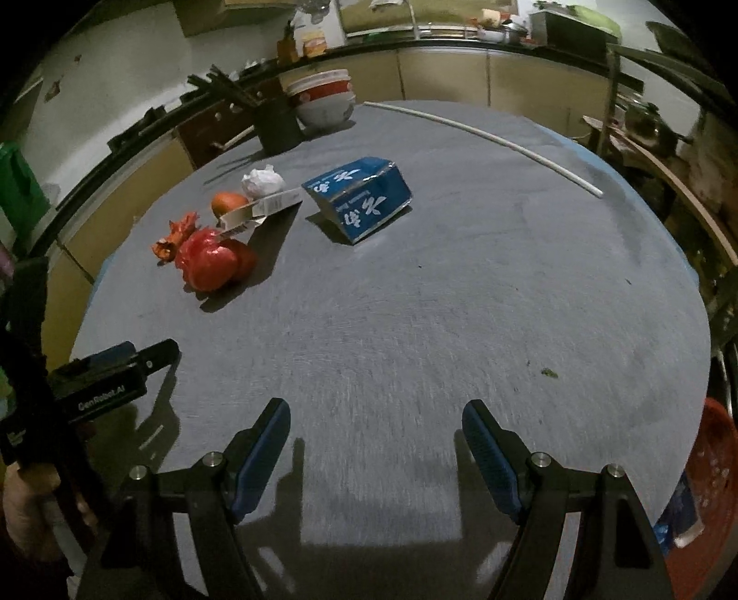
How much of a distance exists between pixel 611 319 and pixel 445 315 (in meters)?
0.122

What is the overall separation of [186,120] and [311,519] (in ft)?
2.937

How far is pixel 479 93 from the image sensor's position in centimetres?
92.8

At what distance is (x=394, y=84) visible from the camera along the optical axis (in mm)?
995

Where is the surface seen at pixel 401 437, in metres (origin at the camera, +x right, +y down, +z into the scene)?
(0.014, 0.057, 0.134)

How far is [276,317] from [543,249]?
206mm

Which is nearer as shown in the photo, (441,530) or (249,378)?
(441,530)

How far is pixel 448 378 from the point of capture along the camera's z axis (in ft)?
0.482

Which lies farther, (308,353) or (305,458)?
(308,353)

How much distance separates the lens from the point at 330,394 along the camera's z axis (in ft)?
0.504

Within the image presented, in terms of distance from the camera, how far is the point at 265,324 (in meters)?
0.191

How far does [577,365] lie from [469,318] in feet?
0.243

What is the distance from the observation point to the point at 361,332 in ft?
0.567

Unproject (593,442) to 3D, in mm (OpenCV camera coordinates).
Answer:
(118, 63, 108)

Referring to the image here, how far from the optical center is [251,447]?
8.0 cm

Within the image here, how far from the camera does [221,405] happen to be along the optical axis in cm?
16.0

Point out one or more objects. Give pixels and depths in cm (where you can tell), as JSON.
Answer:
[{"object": "orange-red basket", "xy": [713, 466]}, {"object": "blue carton", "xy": [360, 199], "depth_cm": 20.7}]

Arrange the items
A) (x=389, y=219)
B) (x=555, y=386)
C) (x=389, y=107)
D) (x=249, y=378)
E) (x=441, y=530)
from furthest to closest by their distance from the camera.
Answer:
(x=389, y=107) → (x=389, y=219) → (x=249, y=378) → (x=555, y=386) → (x=441, y=530)
